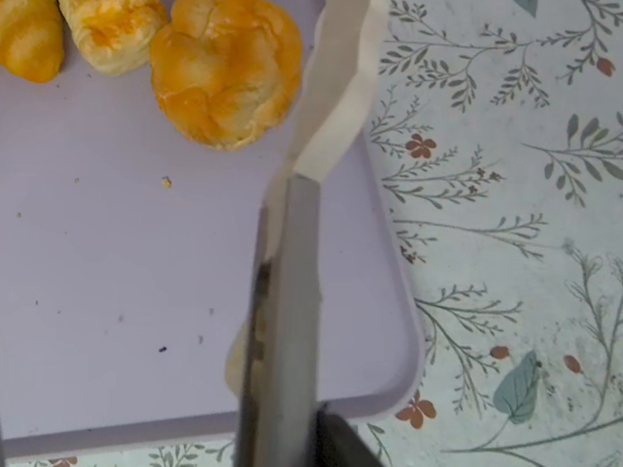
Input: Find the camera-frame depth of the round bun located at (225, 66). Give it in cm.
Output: Approx. 29.1 centimeters.
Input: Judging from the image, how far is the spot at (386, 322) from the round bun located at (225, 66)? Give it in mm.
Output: Approx. 149 millimeters.
